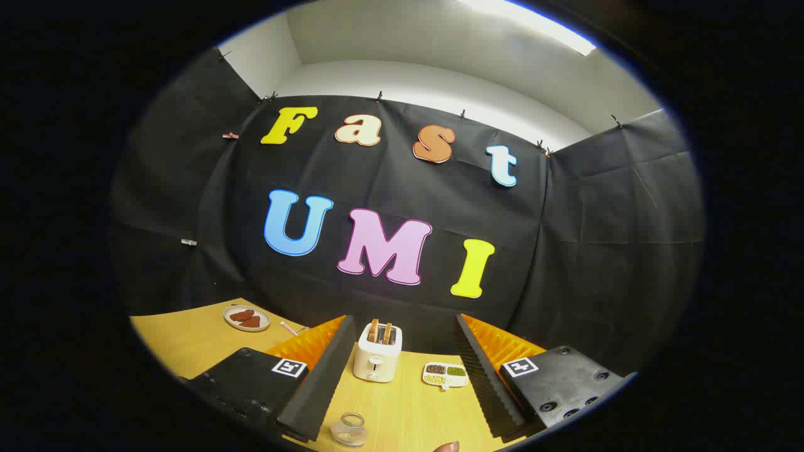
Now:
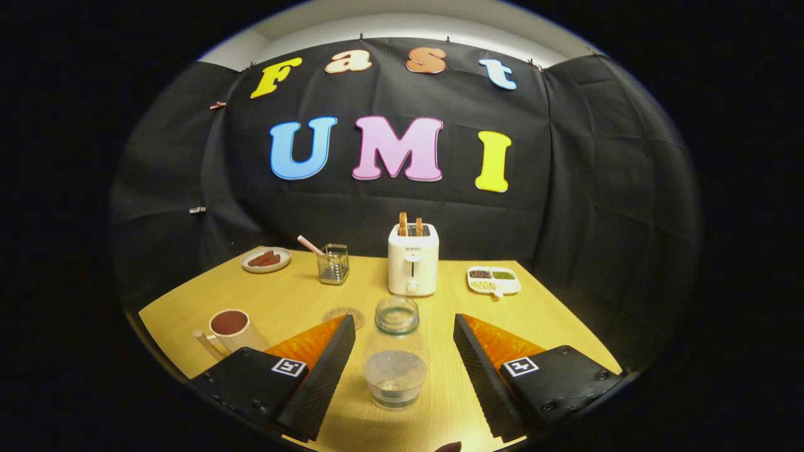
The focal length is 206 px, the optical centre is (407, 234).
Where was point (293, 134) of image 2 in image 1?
[290, 206]
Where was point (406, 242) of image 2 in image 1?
[372, 348]
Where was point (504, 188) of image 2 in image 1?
[477, 295]
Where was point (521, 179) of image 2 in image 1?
[495, 286]
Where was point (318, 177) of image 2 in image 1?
[305, 258]
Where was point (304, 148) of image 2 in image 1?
[298, 225]
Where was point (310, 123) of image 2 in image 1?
[308, 200]
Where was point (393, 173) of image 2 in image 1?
[375, 273]
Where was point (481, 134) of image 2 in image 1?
[466, 242]
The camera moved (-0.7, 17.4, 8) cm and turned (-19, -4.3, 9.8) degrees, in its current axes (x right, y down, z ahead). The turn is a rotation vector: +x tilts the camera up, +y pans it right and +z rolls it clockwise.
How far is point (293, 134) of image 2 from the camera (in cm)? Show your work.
Same point in image 1: (290, 206)
Lens distortion: too large to triangulate
Estimated depth: about 69.0 cm
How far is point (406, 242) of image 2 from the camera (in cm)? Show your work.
Same point in image 1: (372, 348)
Lens distortion: too large to triangulate
Estimated depth: about 45.1 cm
